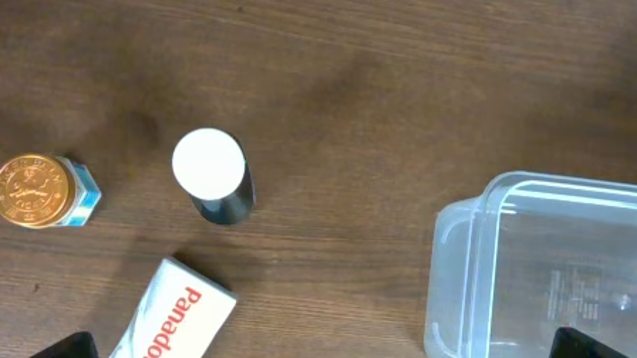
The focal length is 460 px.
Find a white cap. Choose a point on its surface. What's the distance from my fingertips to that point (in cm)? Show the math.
Where the fingertips would meet: at (324, 356), depth ≈ 9.5 cm
White cap: at (208, 156), depth ≈ 19.8 cm
Forward = object depth − fingertip depth = 19.8 − 9.5 = 10.3 cm
Right of the fingertips ≈ -5.1 cm
Down from the fingertips ≈ -4.9 cm
Straight-line distance = √(forward² + right² + down²) = √(10.3² + (-5.1)² + (-4.9)²) = 12.5 cm
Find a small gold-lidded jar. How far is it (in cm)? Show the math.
Location: (47, 193)
Edges: (46, 155), (46, 226)
Size in pixels = 226 − 155 = 71 px
Physical size ≈ 3.8 cm
Distance = focal length × physical size ÷ size in pixels = 460 × 3.8 ÷ 71 = 24.6 cm
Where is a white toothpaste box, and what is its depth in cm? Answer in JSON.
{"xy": [186, 306], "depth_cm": 26.8}
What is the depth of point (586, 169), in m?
0.343
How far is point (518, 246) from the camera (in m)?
0.330
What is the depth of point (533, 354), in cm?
32.5
